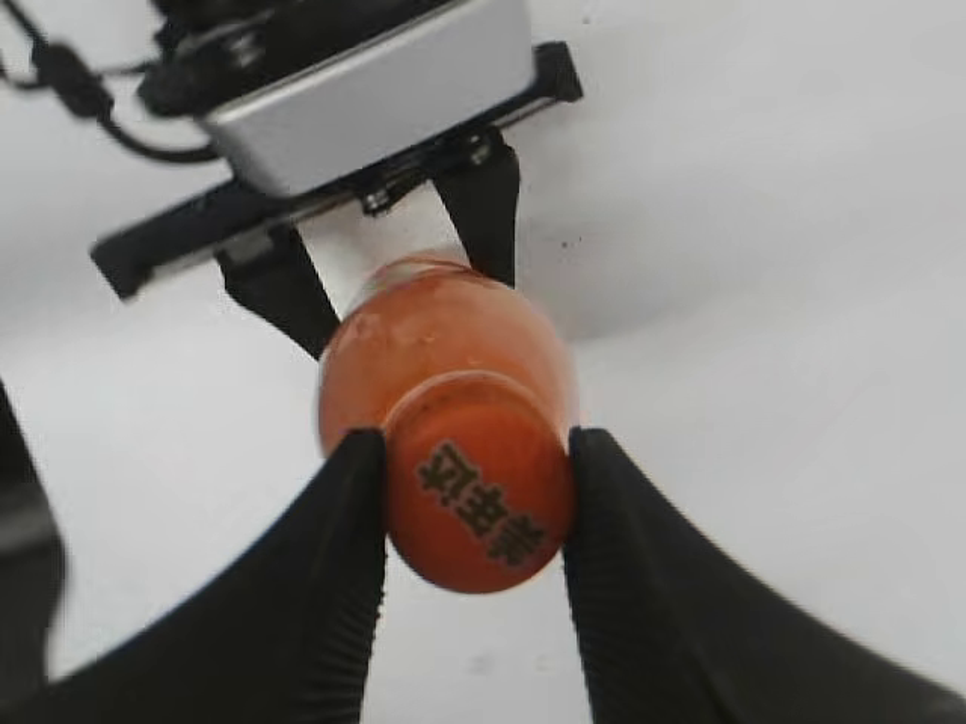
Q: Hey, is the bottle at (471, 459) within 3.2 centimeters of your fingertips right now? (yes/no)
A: Yes
